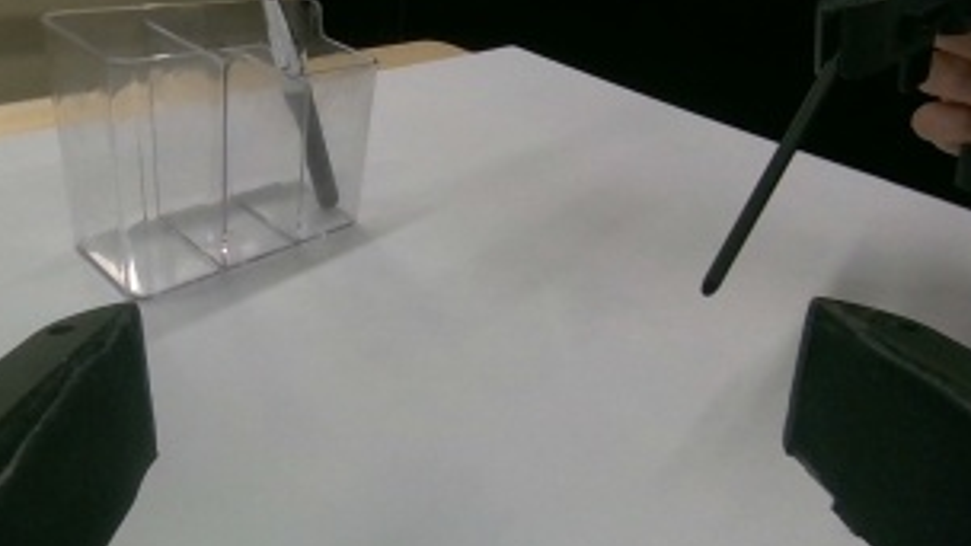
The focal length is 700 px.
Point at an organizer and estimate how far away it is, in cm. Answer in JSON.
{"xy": [212, 142], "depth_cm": 26.9}
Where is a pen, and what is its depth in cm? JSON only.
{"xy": [289, 59], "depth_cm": 29.6}
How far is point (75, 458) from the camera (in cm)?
7.1
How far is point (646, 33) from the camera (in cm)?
107.4
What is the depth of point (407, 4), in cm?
151.2
